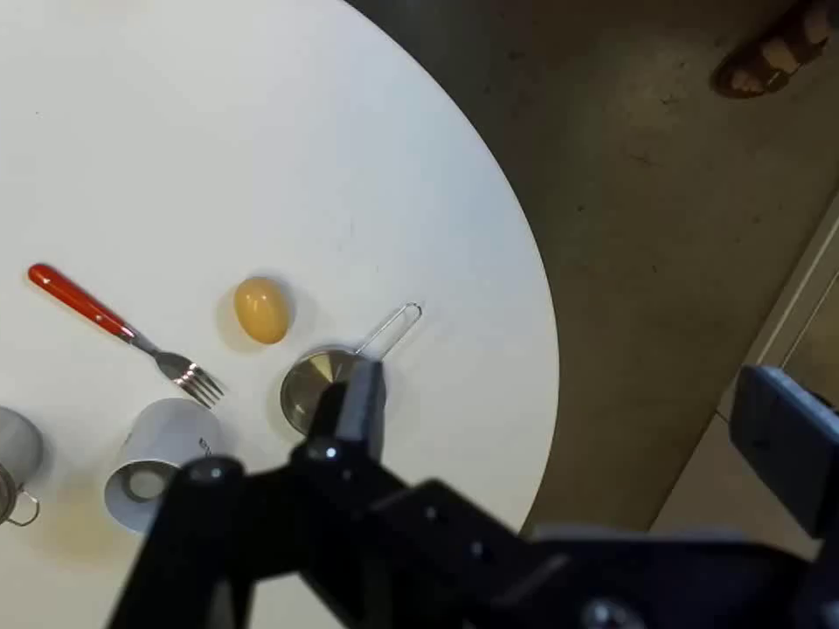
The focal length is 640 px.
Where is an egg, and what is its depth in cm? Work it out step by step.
Pixel: (257, 298)
Endpoints: (251, 278), (272, 343)
Size in the image = sqrt((272 - 251)^2 + (343 - 278)^2) = 68 px
Actual size: about 5.9 cm
Depth = focal length * actual size / size in the image = 640 * 5.9 / 68 = 55.5 cm
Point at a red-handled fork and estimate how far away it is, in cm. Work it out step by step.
Pixel: (179, 368)
Endpoints: (34, 264), (219, 399)
Size in the image = sqrt((219 - 34)^2 + (399 - 264)^2) = 229 px
Actual size: about 19.3 cm
Depth = focal length * actual size / size in the image = 640 * 19.3 / 229 = 53.9 cm
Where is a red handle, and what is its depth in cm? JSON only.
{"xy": [44, 273], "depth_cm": 54.1}
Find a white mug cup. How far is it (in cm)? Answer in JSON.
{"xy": [176, 431], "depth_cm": 57.0}
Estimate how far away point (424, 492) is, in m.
0.097
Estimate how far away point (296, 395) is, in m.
0.600
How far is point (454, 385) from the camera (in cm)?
63.9
